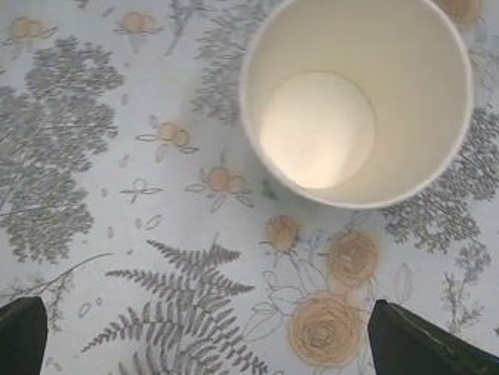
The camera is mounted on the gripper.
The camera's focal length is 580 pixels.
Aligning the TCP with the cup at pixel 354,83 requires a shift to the right.
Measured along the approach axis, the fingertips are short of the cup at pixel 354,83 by 17.5 cm.
